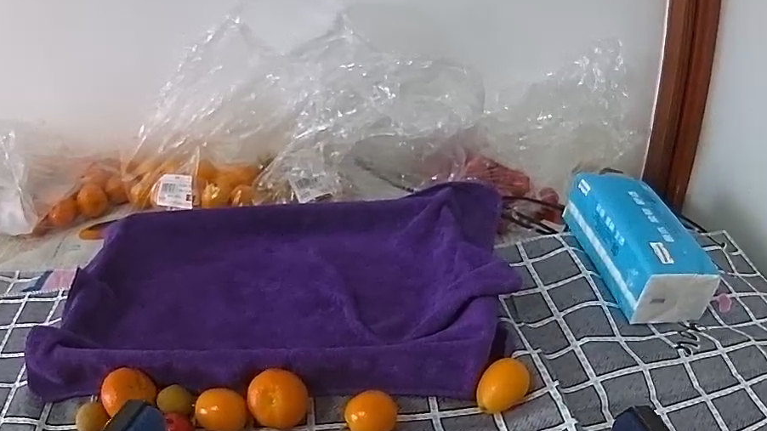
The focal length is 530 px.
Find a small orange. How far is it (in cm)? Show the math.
Pixel: (371, 412)
Endpoints: (347, 425), (395, 405)
Apparent size = √((395 - 347)² + (425 - 405)²) = 52 px
Real size ≈ 3.3 cm
Depth = focal length × real size / apparent size = 530 × 3.3 / 52 = 33.6 cm
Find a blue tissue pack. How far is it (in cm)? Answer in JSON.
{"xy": [650, 263], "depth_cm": 37.8}
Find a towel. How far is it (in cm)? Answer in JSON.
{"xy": [376, 293], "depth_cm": 44.1}
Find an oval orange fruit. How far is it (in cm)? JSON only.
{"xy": [276, 397], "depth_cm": 32.0}
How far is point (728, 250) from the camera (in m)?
0.515
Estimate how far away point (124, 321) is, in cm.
40.6
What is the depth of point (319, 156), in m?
0.528
